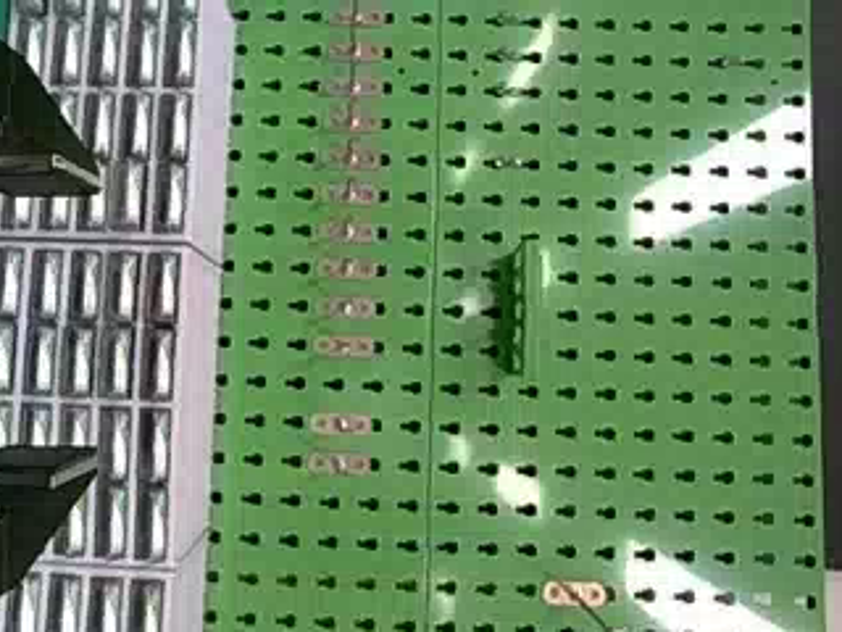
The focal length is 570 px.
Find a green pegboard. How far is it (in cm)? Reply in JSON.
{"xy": [593, 140], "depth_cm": 75.6}
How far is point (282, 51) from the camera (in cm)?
78.3
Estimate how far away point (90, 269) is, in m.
0.59
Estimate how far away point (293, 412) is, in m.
0.74
